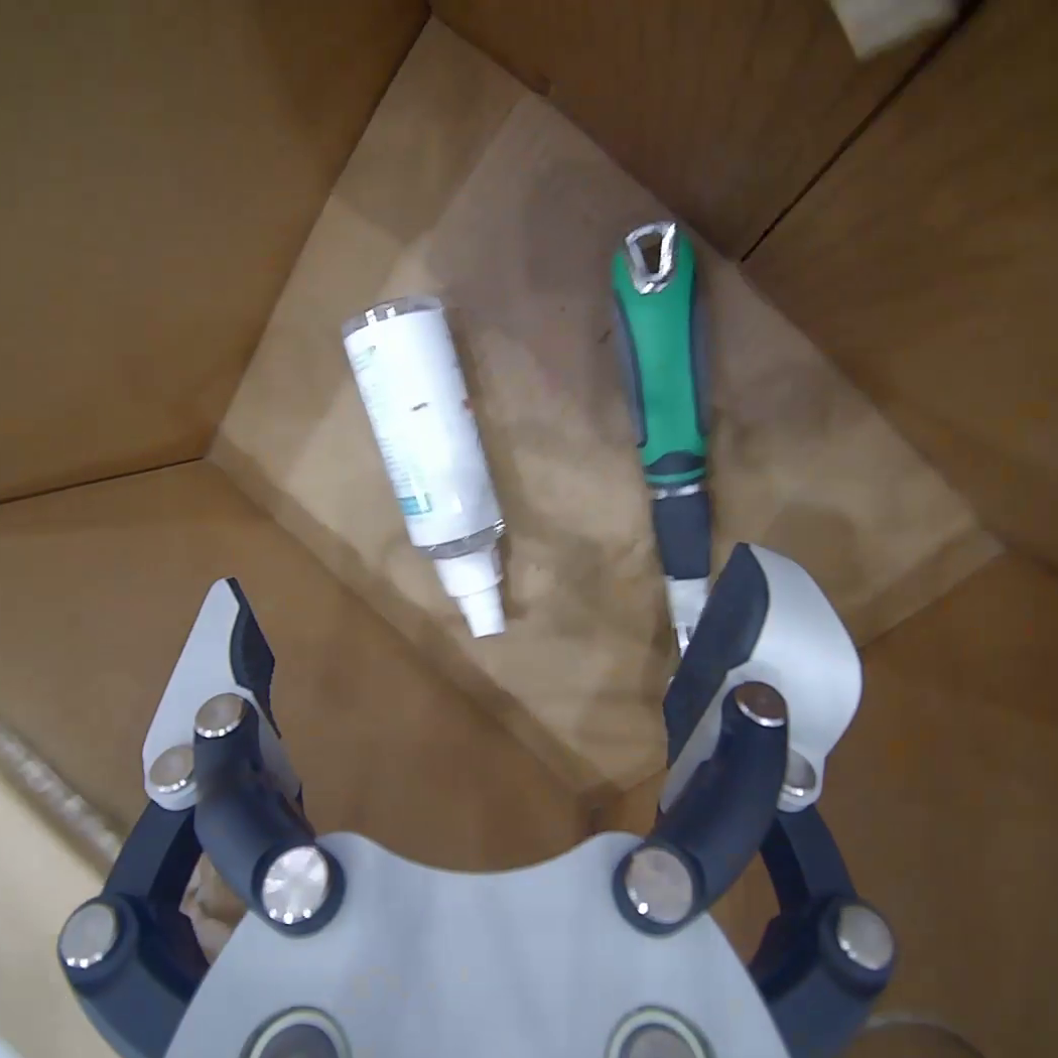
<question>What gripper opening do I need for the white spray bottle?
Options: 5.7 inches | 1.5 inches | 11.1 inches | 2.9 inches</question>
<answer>1.5 inches</answer>
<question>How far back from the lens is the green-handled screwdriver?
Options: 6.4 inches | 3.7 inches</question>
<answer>6.4 inches</answer>
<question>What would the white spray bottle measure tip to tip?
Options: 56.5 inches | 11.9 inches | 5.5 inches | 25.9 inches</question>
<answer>5.5 inches</answer>
